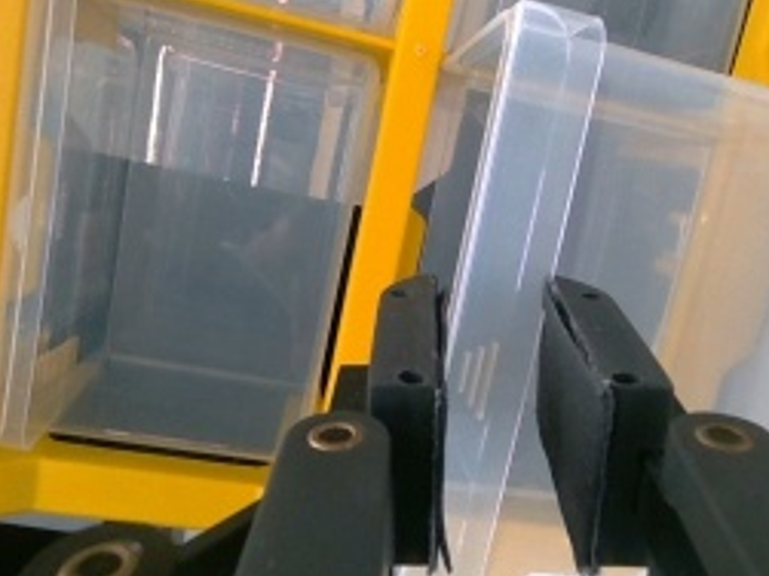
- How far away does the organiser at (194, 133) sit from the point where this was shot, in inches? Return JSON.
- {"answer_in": 6.6}
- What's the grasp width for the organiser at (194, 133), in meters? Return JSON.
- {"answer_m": 0.080}
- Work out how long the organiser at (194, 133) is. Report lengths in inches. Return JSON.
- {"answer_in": 4.5}
